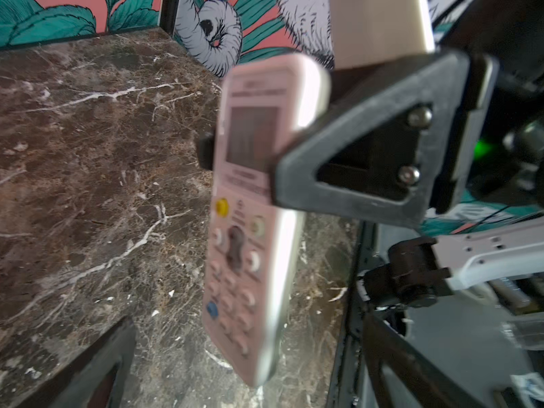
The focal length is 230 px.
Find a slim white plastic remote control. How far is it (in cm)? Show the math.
Location: (245, 254)
Endpoints: (225, 357), (281, 56)
Size in pixels = √((281 − 225)² + (357 − 56)²) = 306 px
Real size ≈ 11.8 cm
Depth = focal length × real size ÷ size in pixels = 230 × 11.8 ÷ 306 = 8.9 cm
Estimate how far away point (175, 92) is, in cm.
51.0
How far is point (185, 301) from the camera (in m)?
0.306
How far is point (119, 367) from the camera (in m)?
0.084
